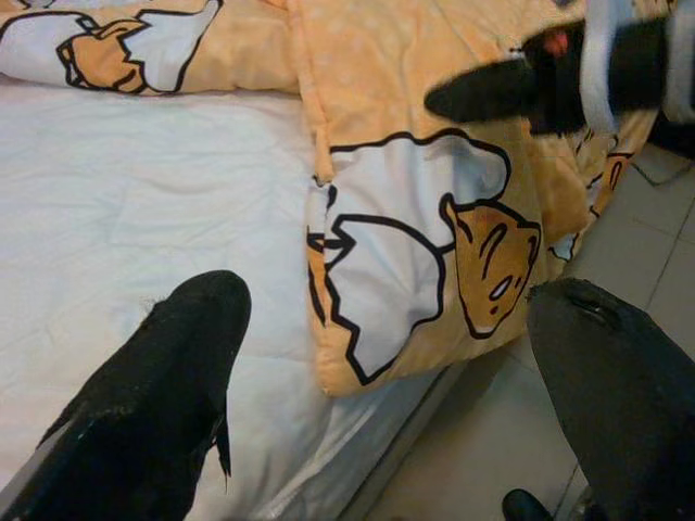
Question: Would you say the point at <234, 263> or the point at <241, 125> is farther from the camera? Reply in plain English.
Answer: In terms of distance to the camera, between the point at <234, 263> and the point at <241, 125> the larger belongs to the point at <241, 125>.

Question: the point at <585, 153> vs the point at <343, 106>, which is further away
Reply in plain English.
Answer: For the point at <585, 153> versus the point at <343, 106>, the deeper object is the point at <585, 153>.

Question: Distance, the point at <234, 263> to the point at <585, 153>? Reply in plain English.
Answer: distance from the point at <234, 263> to the point at <585, 153> is roughly 0.420 m

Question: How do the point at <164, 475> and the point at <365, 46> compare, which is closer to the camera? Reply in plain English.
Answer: Between the point at <365, 46> and the point at <164, 475>, the nearer to the camera turns out to be the point at <164, 475>.

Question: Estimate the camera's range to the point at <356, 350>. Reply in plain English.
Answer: The point at <356, 350> sits 0.292 m from the camera.

